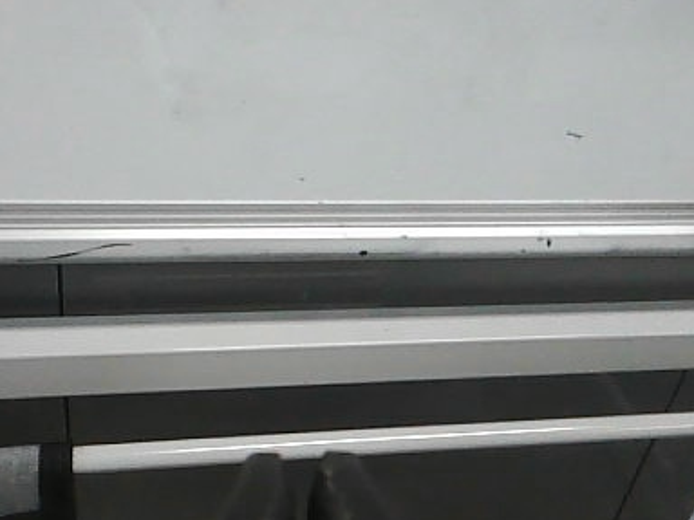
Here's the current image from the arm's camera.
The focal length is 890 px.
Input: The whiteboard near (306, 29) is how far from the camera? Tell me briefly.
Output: It's about 24.2 centimetres away.
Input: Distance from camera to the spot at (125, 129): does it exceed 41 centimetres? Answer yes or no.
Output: No
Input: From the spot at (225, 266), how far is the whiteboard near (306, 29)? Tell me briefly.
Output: Straight line: 8.3 centimetres.
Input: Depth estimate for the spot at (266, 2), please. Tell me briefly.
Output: The camera is 23.5 centimetres from the spot at (266, 2).
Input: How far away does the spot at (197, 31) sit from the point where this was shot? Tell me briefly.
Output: Looks like 23.5 centimetres.
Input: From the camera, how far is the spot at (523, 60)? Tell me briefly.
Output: Its depth is about 26.2 centimetres.
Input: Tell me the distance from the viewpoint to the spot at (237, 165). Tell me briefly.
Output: Approximately 26.2 centimetres.
